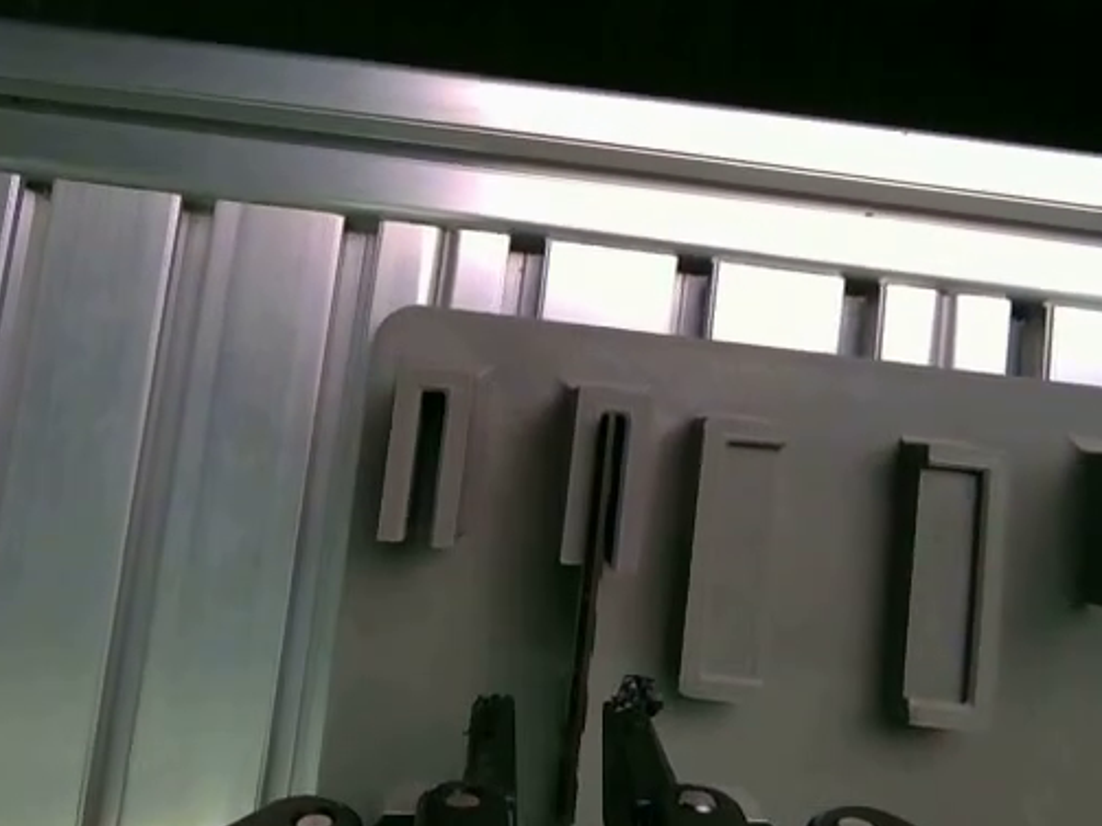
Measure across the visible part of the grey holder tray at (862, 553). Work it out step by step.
Actual size ~ 9.8 cm
Edge pixels: (751, 798), (802, 356)
Apparent size = sqrt((802 - 751)**2 + (798 - 356)**2) = 445 px
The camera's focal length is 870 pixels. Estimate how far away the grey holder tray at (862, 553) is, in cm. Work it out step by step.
Depth = focal length * actual size / apparent size = 870 * 9.8 / 445 = 19.2 cm
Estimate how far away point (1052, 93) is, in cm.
94.4
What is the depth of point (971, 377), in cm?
19.6
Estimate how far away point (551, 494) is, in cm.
19.4
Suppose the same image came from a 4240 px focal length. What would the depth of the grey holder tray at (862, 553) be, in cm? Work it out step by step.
Depth = focal length * actual size / apparent size = 4240 * 9.8 / 445 = 93.4 cm
